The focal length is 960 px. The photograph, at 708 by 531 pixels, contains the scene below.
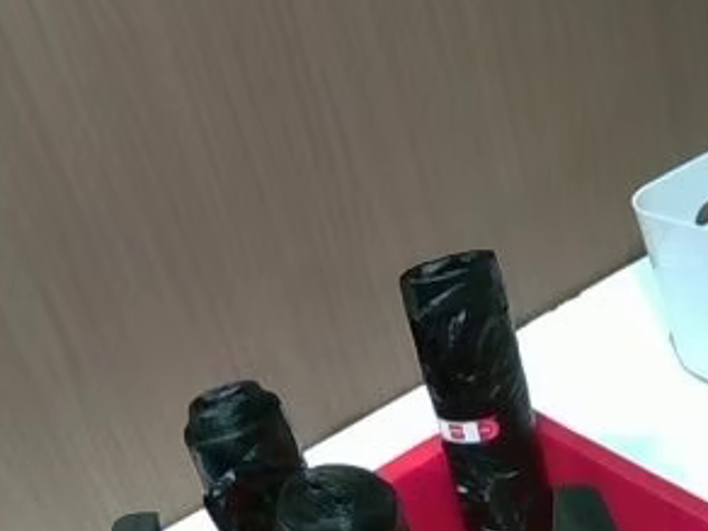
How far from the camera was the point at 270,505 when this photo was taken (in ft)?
1.237

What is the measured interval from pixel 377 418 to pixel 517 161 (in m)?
0.202

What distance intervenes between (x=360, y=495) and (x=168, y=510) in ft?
1.068

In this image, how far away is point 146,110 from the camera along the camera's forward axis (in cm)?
53.7

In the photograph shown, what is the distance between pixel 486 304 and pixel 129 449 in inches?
10.14

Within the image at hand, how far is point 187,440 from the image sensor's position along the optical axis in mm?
380

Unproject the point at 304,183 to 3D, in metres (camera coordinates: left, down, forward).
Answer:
(0.031, -0.052, 0.592)

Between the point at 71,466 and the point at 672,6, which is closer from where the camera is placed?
the point at 71,466

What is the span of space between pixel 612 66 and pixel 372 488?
47.7 cm

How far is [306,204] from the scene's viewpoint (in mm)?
596

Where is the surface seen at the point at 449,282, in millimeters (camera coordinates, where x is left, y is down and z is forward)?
(-42, 7, 423)

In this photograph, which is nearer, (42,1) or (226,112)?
(42,1)

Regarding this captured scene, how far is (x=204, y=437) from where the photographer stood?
375 millimetres

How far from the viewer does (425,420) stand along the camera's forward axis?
2.103 feet

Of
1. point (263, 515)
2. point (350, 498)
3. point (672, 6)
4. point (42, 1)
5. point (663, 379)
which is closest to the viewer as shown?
point (350, 498)

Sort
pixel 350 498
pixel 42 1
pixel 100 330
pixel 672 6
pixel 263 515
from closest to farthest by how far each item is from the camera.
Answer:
1. pixel 350 498
2. pixel 263 515
3. pixel 42 1
4. pixel 100 330
5. pixel 672 6

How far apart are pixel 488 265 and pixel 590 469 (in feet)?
0.338

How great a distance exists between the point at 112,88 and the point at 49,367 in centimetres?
16.1

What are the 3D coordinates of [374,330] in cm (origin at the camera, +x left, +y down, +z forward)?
(-1.3, 4.3, 63.9)

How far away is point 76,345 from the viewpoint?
543 millimetres

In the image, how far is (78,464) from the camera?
0.557 m

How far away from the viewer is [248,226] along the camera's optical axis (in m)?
0.581

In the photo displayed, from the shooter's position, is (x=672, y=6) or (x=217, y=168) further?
(x=672, y=6)
